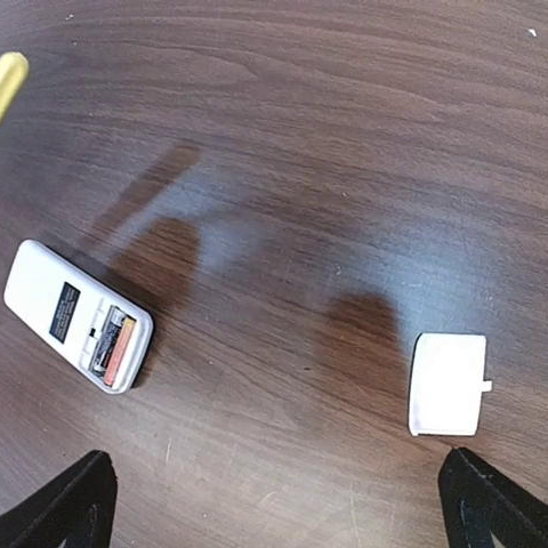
Input: Suppose the gripper doesn't move. Would the small white cover at (448, 387) need to move left to come in line with it? Write 1 for yes and 0 for no.
Output: 1
Input: jaws left of the yellow handle? Write 1 for yes and 0 for no.
Output: 0
Input: moving the gripper 0.08 m forward: do the fingertips end up past the yellow handle? Write 1 for yes and 0 for no.
Output: 0
Input: The small white cover at (448, 387) stays where it is. Does the yellow handle need to move up or down in the image to get there?
Output: Down
